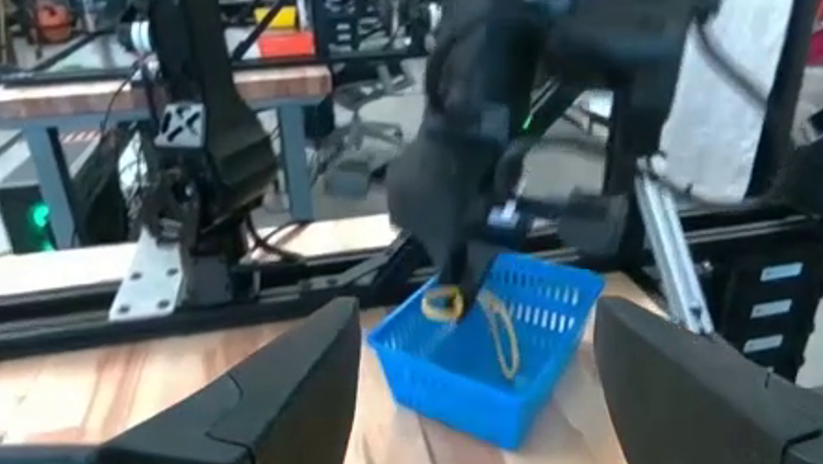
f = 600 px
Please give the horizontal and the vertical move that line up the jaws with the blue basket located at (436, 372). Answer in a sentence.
Getting the TCP in line with the blue basket located at (436, 372) takes 0.3 in to the left and 6.1 in down.

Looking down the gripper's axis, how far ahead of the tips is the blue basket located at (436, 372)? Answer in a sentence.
Along the gripper's pointing direction, the blue basket located at (436, 372) lies ahead of the fingertips by 8.6 in.

